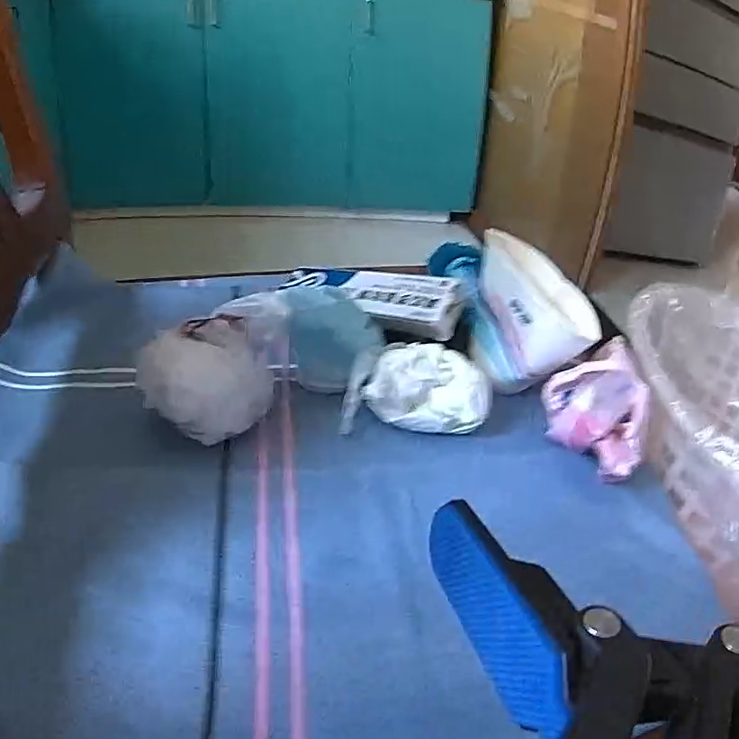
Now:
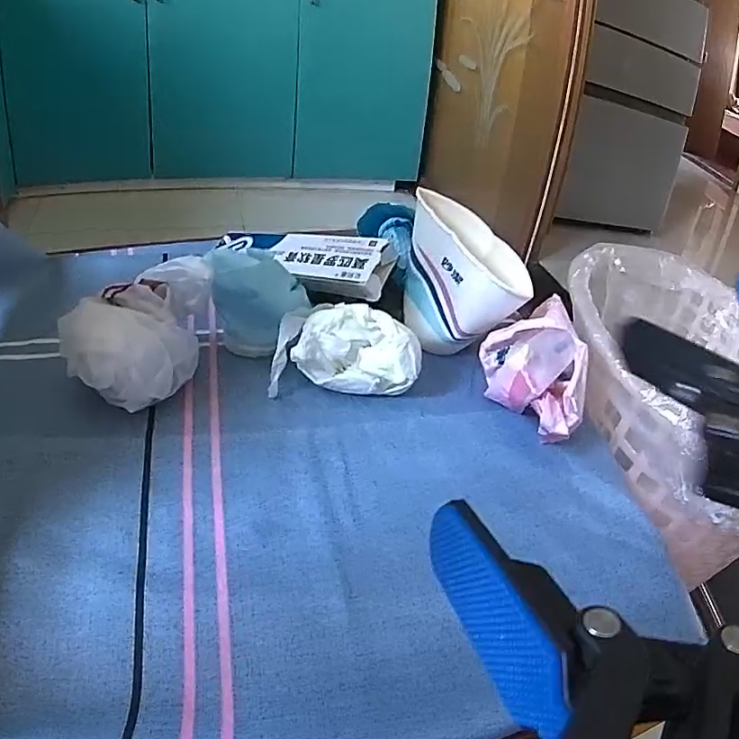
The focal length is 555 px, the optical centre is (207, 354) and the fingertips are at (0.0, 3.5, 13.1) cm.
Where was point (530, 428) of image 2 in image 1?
[590, 468]
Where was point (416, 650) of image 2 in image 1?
[473, 681]
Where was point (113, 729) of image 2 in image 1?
out of view
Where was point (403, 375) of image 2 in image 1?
[472, 415]
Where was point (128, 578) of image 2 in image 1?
[201, 608]
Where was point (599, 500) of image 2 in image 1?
[651, 538]
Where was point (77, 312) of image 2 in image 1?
[156, 345]
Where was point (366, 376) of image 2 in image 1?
[436, 415]
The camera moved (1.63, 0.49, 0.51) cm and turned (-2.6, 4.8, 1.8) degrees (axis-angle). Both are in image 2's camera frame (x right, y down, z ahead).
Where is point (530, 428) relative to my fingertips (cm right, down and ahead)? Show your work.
Match in image 1: (590, 468)
Lens distortion: too large to triangulate
Depth ≈ 27.9 cm
Right of the camera ≈ 18.7 cm
Down from the camera ≈ 4.3 cm
Offset = (right, down, depth) − fingertips = (18.7, 4.3, 27.9) − (0.0, 3.5, 13.1) = (18.7, 0.8, 14.8) cm
Is that point where the fingertips would close? no
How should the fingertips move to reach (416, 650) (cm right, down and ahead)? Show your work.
Match in image 1: (473, 681)
Lens distortion: too large to triangulate
Depth ≈ 19.0 cm
Right of the camera ≈ 8.5 cm
Down from the camera ≈ 12.0 cm
Offset = (right, down, depth) − fingertips = (8.5, 12.0, 19.0) − (0.0, 3.5, 13.1) = (8.5, 8.5, 5.9) cm
Is that point where the fingertips would close? no
